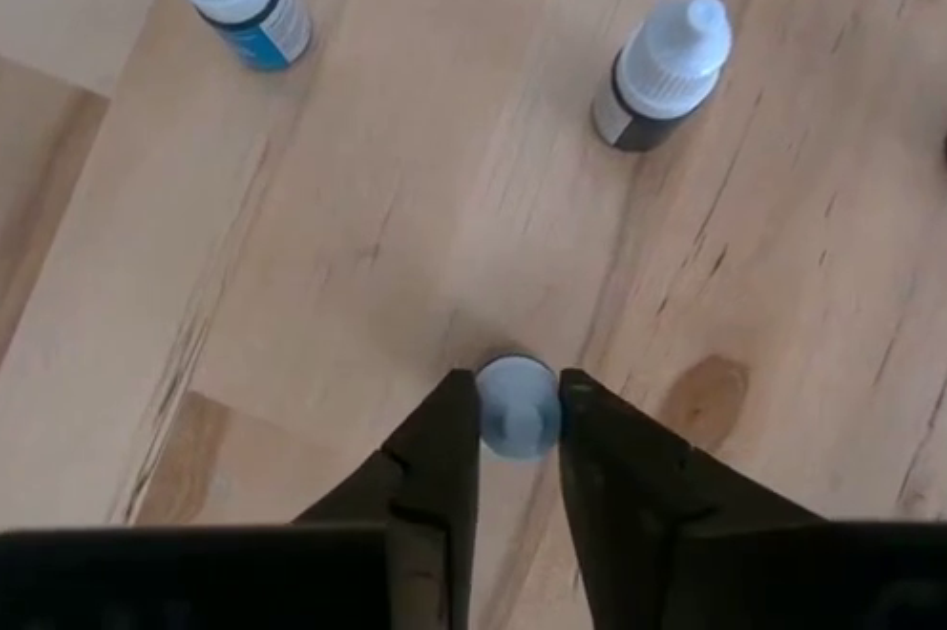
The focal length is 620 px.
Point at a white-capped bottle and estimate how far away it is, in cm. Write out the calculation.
Pixel: (671, 58)
Opposite edges: (628, 42), (701, 101)
Size in the image = sqrt((701 - 628)**2 + (101 - 42)**2) = 94 px
Actual size ~ 1.6 cm
Distance from the camera = focal length * actual size / size in the image = 620 * 1.6 / 94 = 10.6 cm
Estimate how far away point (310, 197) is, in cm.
14.3
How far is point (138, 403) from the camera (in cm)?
14.3
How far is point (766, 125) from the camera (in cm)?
14.0
